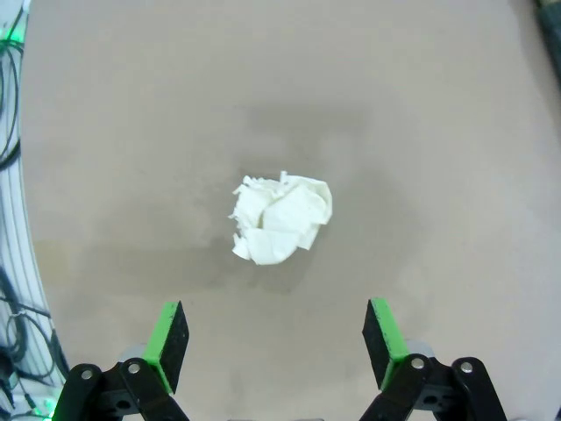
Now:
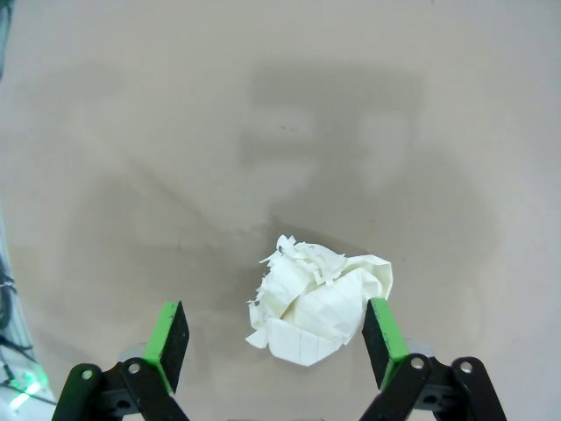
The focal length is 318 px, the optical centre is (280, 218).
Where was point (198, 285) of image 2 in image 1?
[193, 230]
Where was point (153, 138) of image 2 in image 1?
[150, 129]
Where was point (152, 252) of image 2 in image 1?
[156, 212]
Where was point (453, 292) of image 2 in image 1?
[386, 202]
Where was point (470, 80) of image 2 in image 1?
[359, 50]
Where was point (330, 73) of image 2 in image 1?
[262, 66]
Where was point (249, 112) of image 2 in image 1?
[213, 100]
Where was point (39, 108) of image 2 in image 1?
[58, 125]
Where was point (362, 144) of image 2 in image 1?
[290, 106]
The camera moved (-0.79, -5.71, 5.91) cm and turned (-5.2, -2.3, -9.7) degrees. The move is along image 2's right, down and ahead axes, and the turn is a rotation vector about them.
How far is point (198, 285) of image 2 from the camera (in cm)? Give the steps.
Same point in image 1: (193, 230)
Lens distortion: small
With the camera's turn undone = (193, 230) rotated by (5.2, 2.3, 9.7) degrees = (208, 188)
Shift in y = 188 − 285 = -97 px
Pixels from centre = 188 − 218 = -30 px
Depth = (focal length × move down − pixels from centre × move ahead) / shift = (318 × (-5.71) − (-30) × 5.91) / (-97) = (-1815.78 − (-177.3)) / (-97) = -1638.48 / (-97) = 16.9 cm
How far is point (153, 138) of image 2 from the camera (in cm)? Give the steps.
Same point in image 1: (150, 129)
Lens distortion: too large to triangulate
Estimated depth ≈ 14.7 cm
